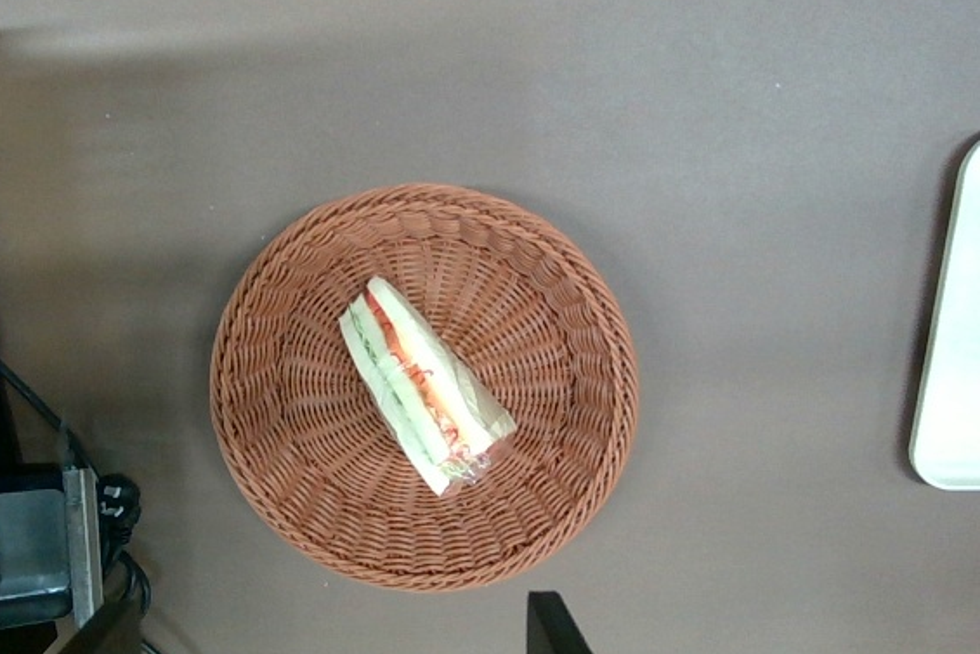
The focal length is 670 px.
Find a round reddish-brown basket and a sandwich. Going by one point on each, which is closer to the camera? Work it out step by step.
Round reddish-brown basket: at (273, 443), depth ≈ 50.2 cm
Sandwich: at (420, 384), depth ≈ 41.6 cm
Compare the depths: 41.6 < 50.2
Answer: sandwich
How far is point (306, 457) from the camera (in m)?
0.520
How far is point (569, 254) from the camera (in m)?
0.429
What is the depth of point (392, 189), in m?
0.425
